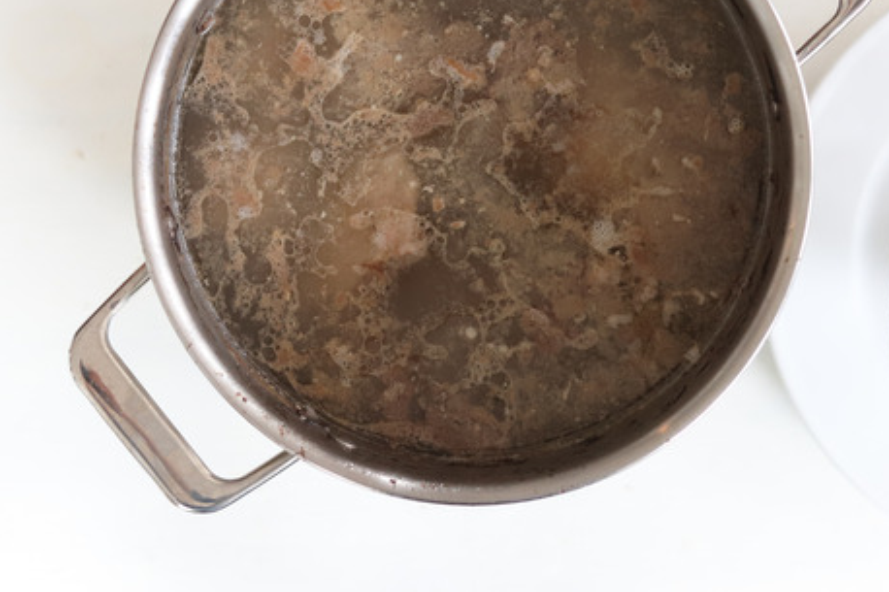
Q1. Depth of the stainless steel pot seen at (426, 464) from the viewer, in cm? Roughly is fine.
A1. 48 cm.

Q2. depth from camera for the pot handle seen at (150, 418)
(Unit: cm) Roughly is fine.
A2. 50 cm.

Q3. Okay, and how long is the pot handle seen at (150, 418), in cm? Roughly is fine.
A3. 9 cm.

